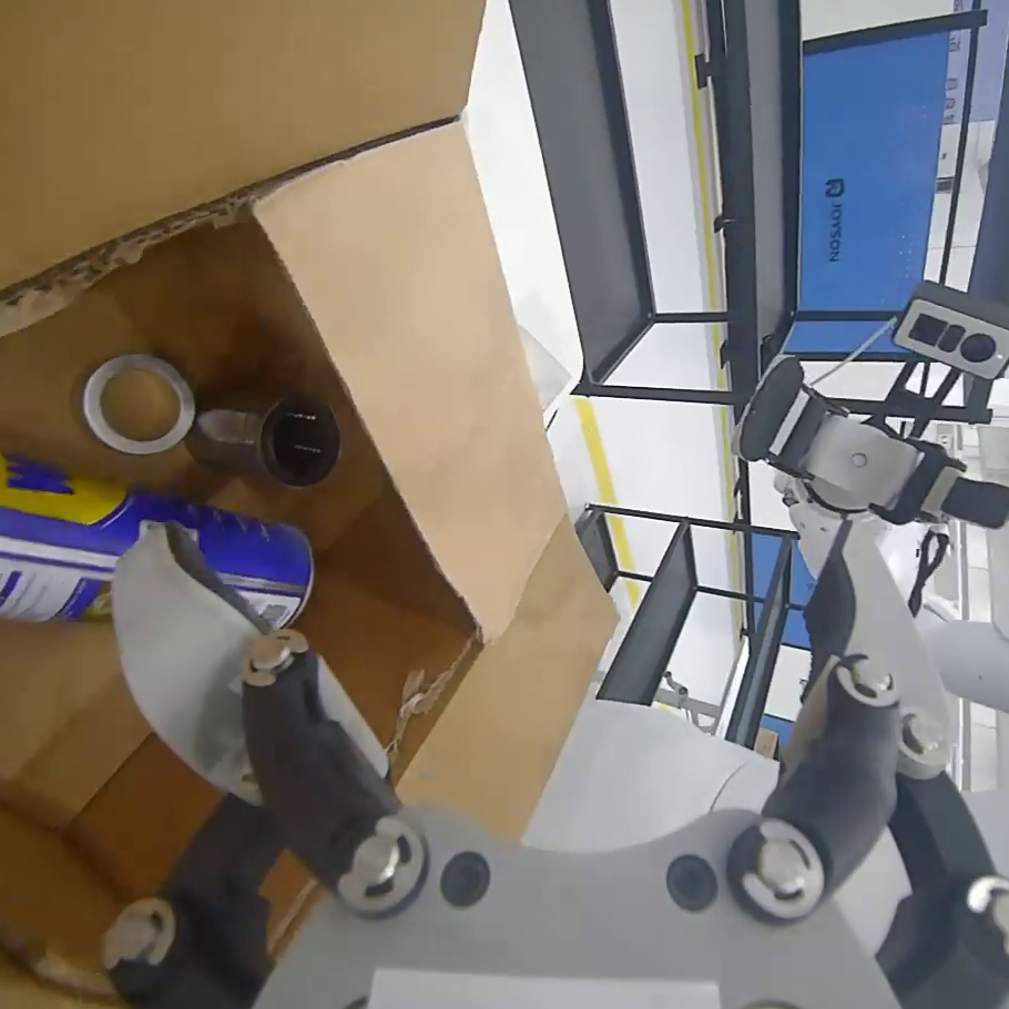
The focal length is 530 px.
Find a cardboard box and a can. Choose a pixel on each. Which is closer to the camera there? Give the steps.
Cardboard box: pixel (186, 140), depth ≈ 12.2 cm
Can: pixel (19, 538), depth ≈ 17.4 cm
Depths: 12.2 < 17.4
Closer: cardboard box
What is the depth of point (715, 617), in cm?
365.2
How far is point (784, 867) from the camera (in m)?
0.05
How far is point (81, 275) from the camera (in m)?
0.12
